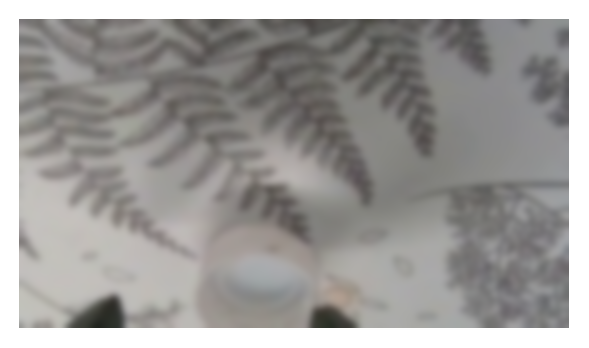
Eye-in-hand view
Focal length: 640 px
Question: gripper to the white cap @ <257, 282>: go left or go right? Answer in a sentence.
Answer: Pretty sure it's right.

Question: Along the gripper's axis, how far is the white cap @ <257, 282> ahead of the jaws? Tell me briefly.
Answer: Approximately 0.015 m.

